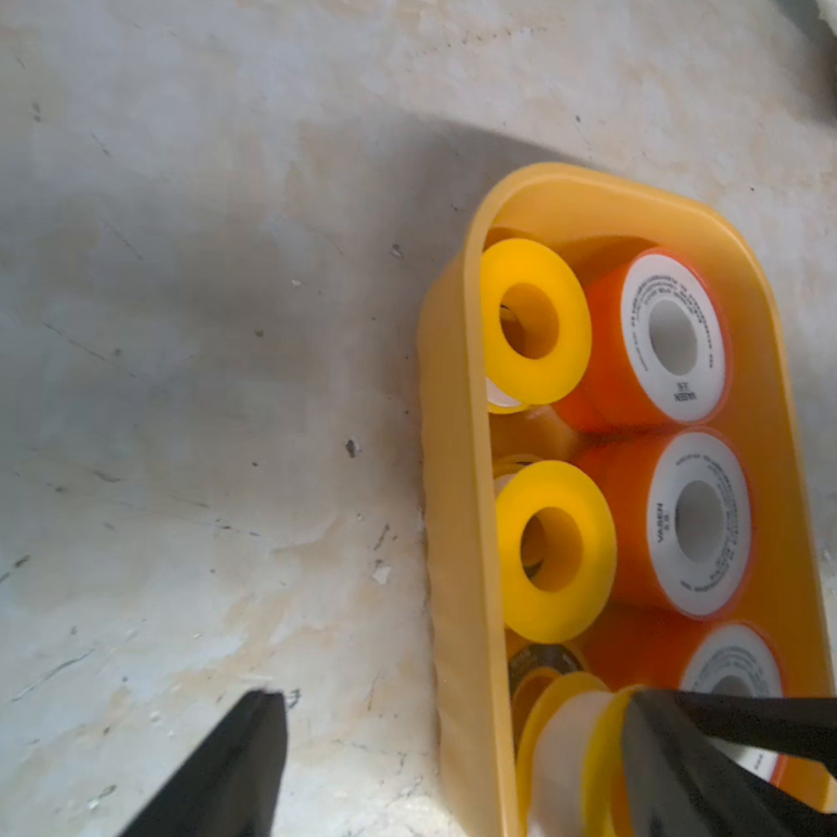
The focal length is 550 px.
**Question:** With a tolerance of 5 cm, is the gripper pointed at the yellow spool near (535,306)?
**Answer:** Yes.

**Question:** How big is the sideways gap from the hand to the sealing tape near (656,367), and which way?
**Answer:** 7.6 cm to the right.

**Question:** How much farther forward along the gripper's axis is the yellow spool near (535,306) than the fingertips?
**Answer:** 14.4 cm or so.

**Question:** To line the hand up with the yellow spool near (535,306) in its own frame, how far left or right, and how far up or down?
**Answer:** Shift 2.6 cm to the right and 2.2 cm up.

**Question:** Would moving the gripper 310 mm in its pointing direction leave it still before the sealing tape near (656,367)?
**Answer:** No.

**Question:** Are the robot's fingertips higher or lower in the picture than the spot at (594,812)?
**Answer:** In the picture, the robot's fingertips appear higher than the spot at (594,812).

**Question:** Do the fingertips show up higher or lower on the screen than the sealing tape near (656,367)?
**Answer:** In the photo, the fingertips appear lower than the sealing tape near (656,367).

